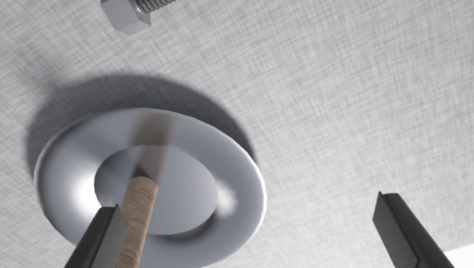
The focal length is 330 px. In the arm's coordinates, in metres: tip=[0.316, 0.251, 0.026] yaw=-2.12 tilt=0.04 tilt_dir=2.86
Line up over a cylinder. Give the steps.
Cylinder: pixel (136, 219)
Spot straight below the gripper: (239, 87)
Error right in the image ≈ -0.076 m
Error up in the image ≈ -0.072 m
Image right, in the arm's axes = (cos(yaw), sin(yaw)) = (cos(-2.12), sin(-2.12)) = (-0.522, -0.853)
Image up, in the arm's axes = (-sin(yaw), cos(yaw)) = (0.853, -0.522)
Move = error right × image right + error up × image up = -0.076 × (-0.522, -0.853) + (-0.072) × (0.853, -0.522) = (-0.022, 0.102) m
New position = tip + move = (0.316, 0.251) + (-0.022, 0.102) = (0.294, 0.353) m
Length of the move = √((-0.022)² + 0.102²) = 0.104 m
Already lined up (within 0.02 m)? 0.104 ≥ 0.02, so no
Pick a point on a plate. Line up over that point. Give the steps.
Plate: pixel (184, 172)
Spot straight below the gripper: (239, 87)
Error right in the image ≈ -0.046 m
Error up in the image ≈ -0.068 m
Image right, in the arm's axes = (cos(yaw), sin(yaw)) = (cos(-2.12), sin(-2.12)) = (-0.522, -0.853)
Image up, in the arm's axes = (-sin(yaw), cos(yaw)) = (0.853, -0.522)
Move = error right × image right + error up × image up = -0.046 × (-0.522, -0.853) + (-0.068) × (0.853, -0.522) = (-0.034, 0.075) m
New position = tip + move = (0.316, 0.251) + (-0.034, 0.075) = (0.282, 0.326) m
Length of the move = √((-0.034)² + 0.075²) = 0.082 m
Already lined up (within 0.02 m)? 0.082 ≥ 0.02, so no
